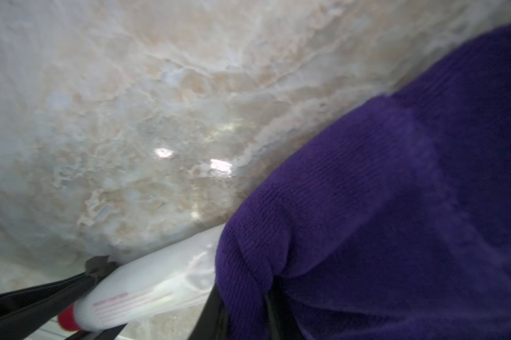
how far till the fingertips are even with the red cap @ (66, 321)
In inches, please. 0.3 in
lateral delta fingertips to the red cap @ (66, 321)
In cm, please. 12.3 cm to the left
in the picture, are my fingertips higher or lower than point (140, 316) higher
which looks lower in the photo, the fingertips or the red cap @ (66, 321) the red cap @ (66, 321)
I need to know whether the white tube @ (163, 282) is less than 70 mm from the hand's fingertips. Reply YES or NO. YES
